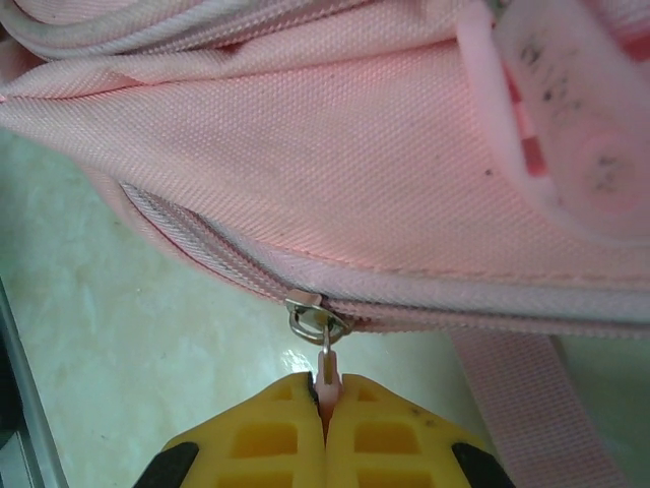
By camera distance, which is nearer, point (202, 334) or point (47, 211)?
point (202, 334)

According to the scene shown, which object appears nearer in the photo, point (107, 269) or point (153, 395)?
point (153, 395)

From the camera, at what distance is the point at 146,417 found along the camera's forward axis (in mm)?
177

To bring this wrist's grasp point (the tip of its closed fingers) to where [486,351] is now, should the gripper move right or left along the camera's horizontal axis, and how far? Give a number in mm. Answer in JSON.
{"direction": "right", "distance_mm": 48}

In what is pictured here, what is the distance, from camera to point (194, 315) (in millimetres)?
177

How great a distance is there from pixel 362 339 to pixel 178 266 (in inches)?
3.87

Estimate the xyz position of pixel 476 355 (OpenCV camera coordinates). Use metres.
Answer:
(0.046, 0.032, 0.120)

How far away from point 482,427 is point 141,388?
0.147m

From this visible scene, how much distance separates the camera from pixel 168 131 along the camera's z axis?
0.266 feet

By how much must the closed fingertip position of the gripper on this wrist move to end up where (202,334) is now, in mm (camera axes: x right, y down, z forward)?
(-54, 2, 80)

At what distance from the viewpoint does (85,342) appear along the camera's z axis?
20.8cm

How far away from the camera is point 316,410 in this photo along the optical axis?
2.93 inches

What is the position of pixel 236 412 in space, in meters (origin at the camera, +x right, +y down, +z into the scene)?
(-0.017, 0.031, 0.074)

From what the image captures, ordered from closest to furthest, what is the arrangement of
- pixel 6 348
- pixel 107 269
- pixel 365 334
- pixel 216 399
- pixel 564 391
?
pixel 564 391
pixel 365 334
pixel 216 399
pixel 107 269
pixel 6 348

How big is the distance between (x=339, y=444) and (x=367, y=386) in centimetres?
2.2

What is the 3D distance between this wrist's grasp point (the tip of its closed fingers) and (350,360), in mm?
48

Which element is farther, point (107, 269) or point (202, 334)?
point (107, 269)

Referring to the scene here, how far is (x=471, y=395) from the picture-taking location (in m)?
0.121

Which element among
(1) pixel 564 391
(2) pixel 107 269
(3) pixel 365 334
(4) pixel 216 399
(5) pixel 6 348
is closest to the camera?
(1) pixel 564 391

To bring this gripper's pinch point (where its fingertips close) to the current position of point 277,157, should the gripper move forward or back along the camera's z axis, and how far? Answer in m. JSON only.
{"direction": "back", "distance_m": 0.018}

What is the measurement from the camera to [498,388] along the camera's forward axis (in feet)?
0.380

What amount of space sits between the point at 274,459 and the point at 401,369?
80 mm

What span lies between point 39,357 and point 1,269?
8.2cm

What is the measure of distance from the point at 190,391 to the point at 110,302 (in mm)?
73

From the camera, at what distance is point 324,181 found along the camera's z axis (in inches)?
2.87

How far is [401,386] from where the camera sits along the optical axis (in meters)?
0.131

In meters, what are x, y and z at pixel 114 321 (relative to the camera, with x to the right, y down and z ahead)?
(-0.107, 0.037, 0.201)
